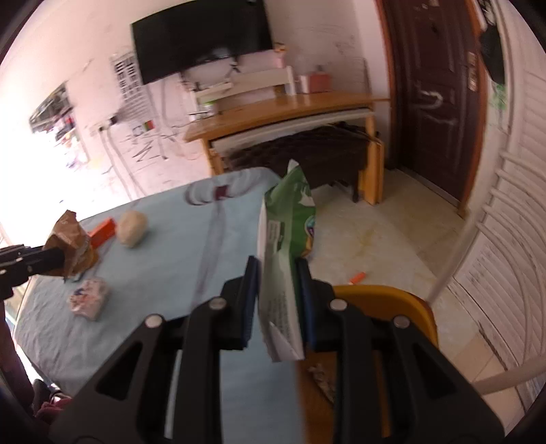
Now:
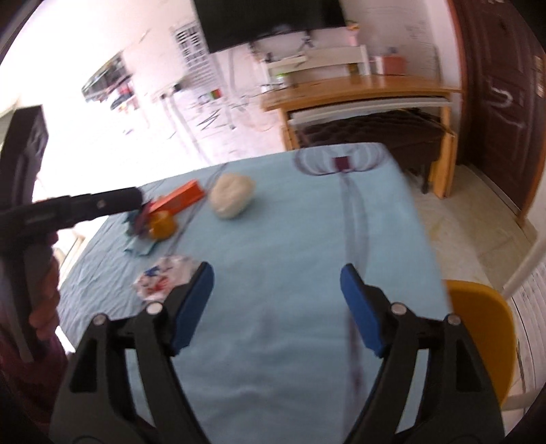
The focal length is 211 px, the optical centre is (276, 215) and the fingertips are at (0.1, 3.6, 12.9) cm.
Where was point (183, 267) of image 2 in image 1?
[97, 286]
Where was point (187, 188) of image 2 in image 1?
[104, 225]
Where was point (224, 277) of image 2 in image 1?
[121, 292]
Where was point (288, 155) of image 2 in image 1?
[182, 189]
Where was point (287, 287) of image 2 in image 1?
[156, 297]
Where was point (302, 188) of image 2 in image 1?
[184, 218]
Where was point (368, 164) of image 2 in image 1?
[241, 190]
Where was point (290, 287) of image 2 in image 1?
[158, 296]
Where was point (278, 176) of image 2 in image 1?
[169, 209]
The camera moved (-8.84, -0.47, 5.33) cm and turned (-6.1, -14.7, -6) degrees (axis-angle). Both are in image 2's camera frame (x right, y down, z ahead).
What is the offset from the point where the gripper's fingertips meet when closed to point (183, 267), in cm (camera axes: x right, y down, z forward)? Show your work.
In image 1: (97, 286)
Lens distortion: too large to triangulate
Depth by eye ≈ 17.3 cm
Right of the camera ≈ -8.4 cm
Down from the camera ≈ 4.7 cm
From the fingertips = (right, down, depth) - fingertips = (-8.4, 4.7, 17.3) - (0.1, 3.6, 12.9) = (-8.5, 1.1, 4.4) cm
If I closed now, would that point be between the fingertips? no
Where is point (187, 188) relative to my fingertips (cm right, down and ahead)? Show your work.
In image 1: (104, 225)
Lens distortion: too large to triangulate
Depth by eye ≈ 29.2 cm
Right of the camera ≈ -13.3 cm
Down from the camera ≈ -4.0 cm
From the fingertips = (right, down, depth) - fingertips = (-13.3, -4.0, 29.2) - (0.1, 3.6, 12.9) = (-13.4, -7.6, 16.3) cm
If I closed now, would that point be between the fingertips? no
